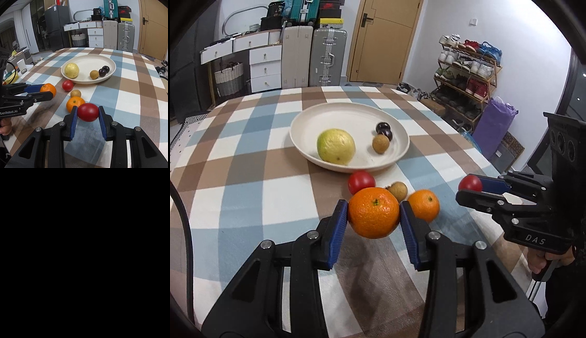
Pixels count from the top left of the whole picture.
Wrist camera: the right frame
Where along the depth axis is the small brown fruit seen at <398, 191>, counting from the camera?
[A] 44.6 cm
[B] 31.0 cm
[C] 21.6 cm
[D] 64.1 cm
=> C
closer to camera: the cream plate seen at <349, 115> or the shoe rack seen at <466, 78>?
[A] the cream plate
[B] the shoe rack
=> A
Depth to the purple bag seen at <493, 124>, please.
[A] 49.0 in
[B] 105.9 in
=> A
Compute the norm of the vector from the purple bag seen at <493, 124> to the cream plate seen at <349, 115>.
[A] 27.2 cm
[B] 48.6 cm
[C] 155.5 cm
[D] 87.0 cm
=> C
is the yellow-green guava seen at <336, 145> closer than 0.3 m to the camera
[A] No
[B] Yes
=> B
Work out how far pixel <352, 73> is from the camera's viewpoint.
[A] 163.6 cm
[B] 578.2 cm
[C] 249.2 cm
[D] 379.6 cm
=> C
